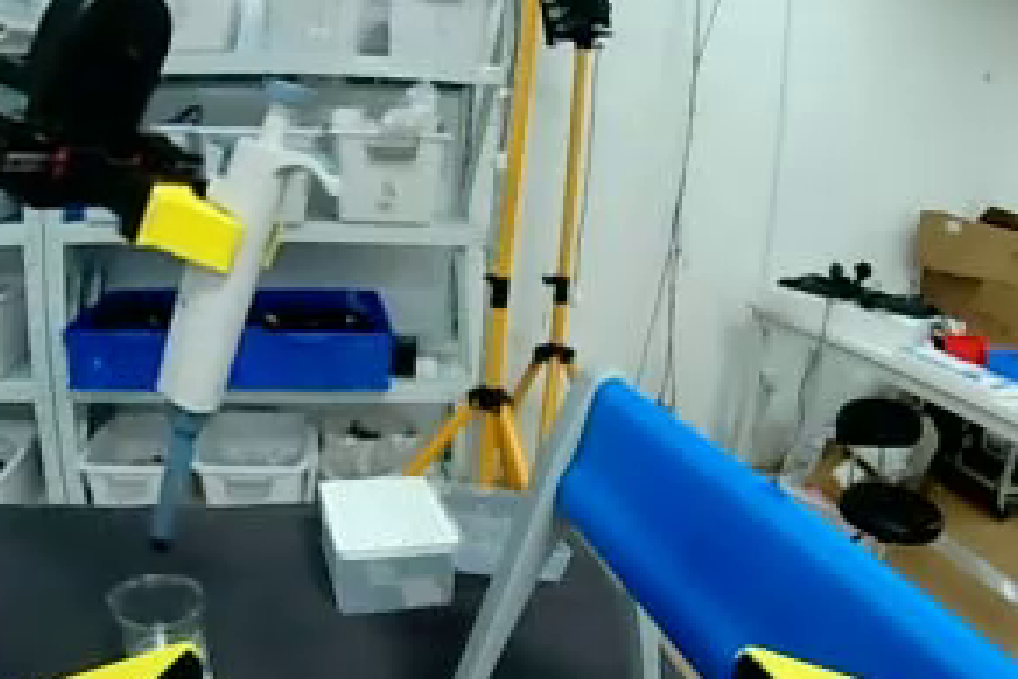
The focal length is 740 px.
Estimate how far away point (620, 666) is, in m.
0.549
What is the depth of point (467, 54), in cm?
172.1
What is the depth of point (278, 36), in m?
1.629
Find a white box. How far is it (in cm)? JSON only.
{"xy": [383, 526], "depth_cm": 61.4}
